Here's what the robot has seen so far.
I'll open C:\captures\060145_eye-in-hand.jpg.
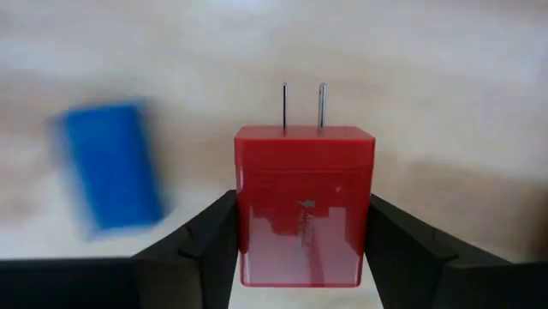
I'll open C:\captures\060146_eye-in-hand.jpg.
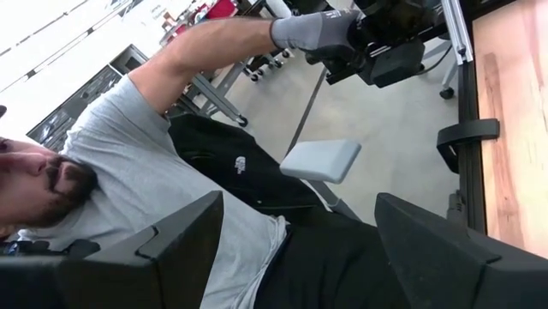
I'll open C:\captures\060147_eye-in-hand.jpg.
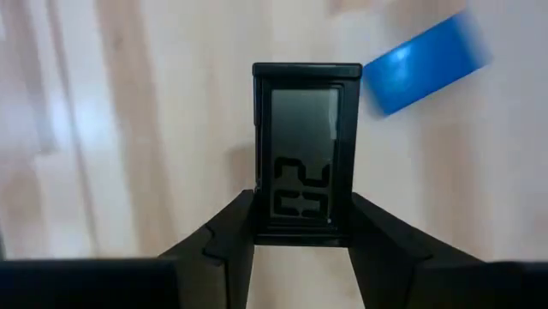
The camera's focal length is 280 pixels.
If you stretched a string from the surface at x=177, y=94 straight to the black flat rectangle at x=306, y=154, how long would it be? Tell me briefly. The distance is about 154 millimeters.
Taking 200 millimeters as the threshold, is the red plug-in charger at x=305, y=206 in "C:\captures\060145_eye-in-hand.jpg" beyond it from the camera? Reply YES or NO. NO
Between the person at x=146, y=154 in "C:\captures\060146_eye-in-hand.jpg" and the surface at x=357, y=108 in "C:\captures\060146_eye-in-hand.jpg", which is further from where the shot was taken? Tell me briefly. That's the surface at x=357, y=108 in "C:\captures\060146_eye-in-hand.jpg".
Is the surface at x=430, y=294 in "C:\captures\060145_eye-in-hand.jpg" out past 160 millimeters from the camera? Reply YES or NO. NO
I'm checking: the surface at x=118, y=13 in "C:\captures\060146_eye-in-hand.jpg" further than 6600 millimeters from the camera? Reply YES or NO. NO
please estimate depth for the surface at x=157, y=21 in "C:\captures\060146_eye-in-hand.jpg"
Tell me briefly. Roughly 4476 millimeters from the viewpoint.
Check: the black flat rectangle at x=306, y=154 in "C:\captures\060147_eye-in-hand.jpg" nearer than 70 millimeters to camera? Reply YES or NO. NO
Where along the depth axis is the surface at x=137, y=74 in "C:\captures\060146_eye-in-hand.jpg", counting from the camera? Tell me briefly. Looks like 526 millimeters.
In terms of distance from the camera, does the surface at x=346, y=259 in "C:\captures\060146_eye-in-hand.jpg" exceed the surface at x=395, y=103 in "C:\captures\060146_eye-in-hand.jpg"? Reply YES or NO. NO
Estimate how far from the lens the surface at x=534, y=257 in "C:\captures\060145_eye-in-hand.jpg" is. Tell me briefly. 161 millimeters from the camera.
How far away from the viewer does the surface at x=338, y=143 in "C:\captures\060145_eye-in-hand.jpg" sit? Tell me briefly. 82 millimeters or so.
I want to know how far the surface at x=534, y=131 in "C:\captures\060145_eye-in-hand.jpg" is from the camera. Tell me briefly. It's 145 millimeters away.
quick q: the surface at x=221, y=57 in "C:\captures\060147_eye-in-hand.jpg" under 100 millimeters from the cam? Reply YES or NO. NO
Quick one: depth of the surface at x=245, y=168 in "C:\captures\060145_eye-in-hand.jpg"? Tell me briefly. Estimated at 86 millimeters.
